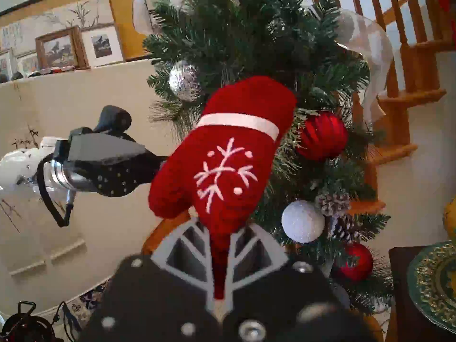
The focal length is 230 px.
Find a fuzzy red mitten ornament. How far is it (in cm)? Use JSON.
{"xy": [219, 168], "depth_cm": 10.5}
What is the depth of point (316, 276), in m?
0.069
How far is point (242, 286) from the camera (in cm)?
6.4
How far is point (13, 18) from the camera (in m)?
1.364
